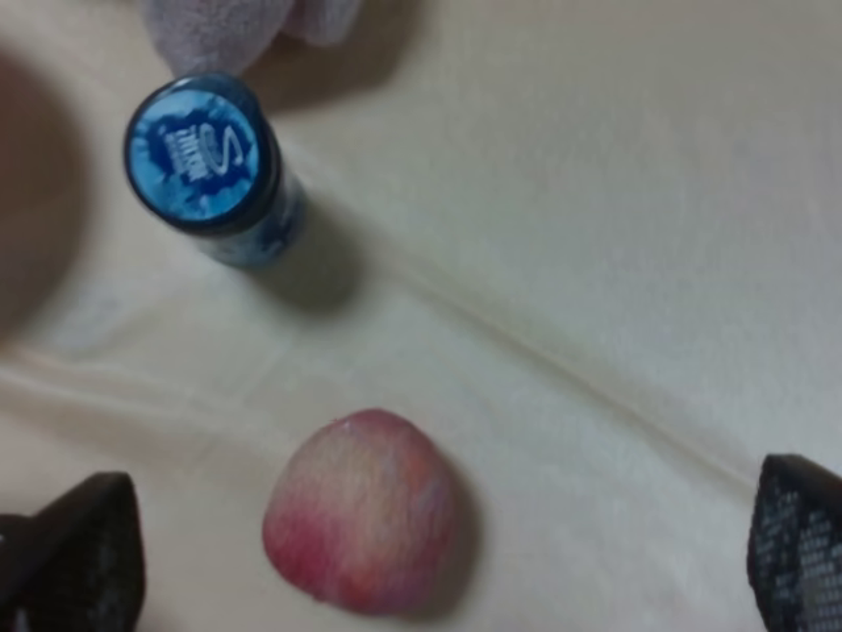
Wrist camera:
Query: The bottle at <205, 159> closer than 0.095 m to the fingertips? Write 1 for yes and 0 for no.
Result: 0
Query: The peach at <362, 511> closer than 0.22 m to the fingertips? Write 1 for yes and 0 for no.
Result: 1
